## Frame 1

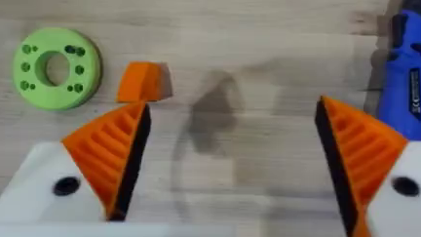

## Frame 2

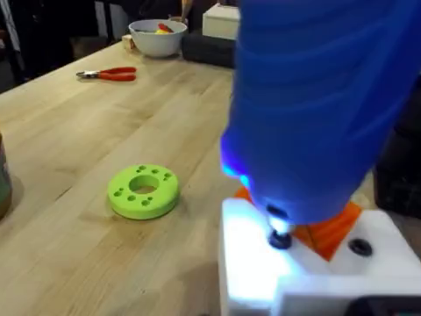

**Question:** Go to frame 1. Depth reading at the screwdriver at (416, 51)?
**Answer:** 33.5 centimeters.

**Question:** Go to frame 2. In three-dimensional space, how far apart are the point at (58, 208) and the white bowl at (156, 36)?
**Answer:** 54.5 centimeters.

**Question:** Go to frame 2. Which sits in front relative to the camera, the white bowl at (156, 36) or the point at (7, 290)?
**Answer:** The point at (7, 290).

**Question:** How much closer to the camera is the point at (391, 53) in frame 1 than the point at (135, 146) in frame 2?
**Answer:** 15.5 centimeters.

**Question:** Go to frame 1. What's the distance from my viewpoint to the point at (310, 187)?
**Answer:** 39.0 centimeters.

